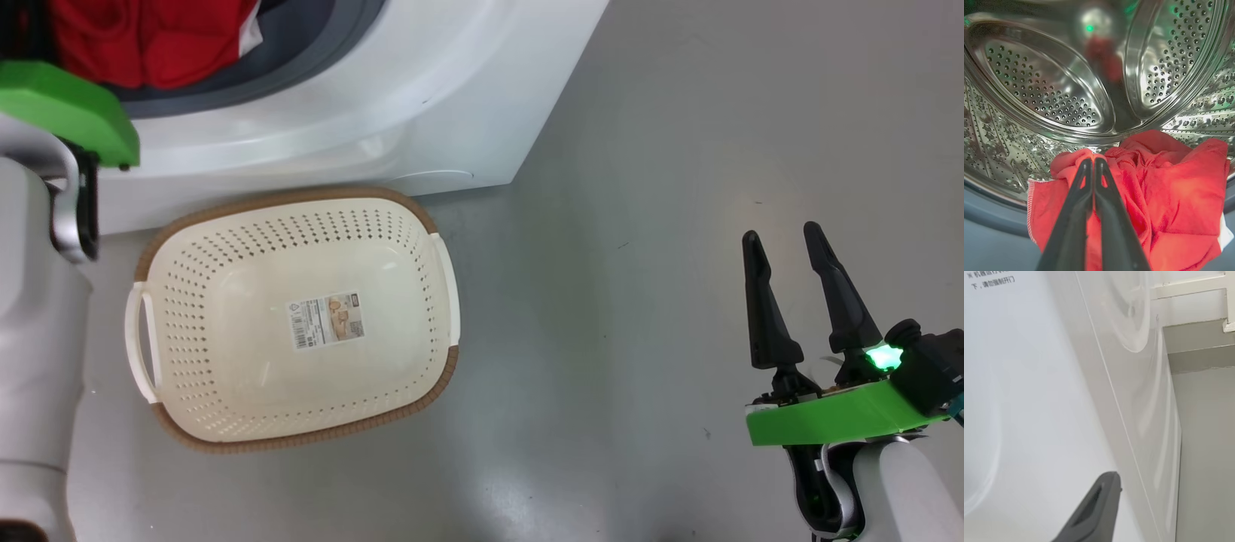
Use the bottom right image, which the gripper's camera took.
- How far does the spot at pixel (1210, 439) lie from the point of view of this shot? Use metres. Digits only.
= 0.769
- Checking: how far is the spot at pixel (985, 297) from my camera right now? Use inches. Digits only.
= 9.6
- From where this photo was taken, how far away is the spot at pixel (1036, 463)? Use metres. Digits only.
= 0.318
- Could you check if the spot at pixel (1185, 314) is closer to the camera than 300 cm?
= yes
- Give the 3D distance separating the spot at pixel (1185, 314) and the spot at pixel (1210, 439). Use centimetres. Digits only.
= 64.2
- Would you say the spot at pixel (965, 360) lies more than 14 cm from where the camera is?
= yes
